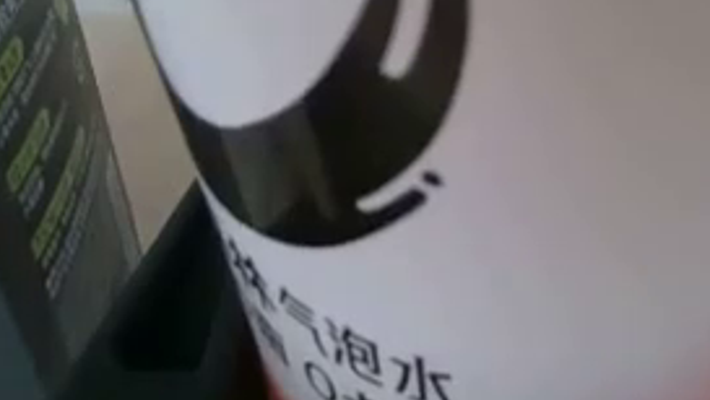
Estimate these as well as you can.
What's the z-distance of pixel (149, 292) from the camera in m? Return JSON. -> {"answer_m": 0.096}
Is the gap between the camera and pixel (334, 266) smaller than 0.04 metres? Return JSON. -> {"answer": false}
Quick one: depth of pixel (81, 390) in m? Return JSON. -> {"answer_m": 0.085}
Is pixel (178, 289) located more distant from the camera compared to pixel (386, 310)? Return JSON. -> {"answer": true}
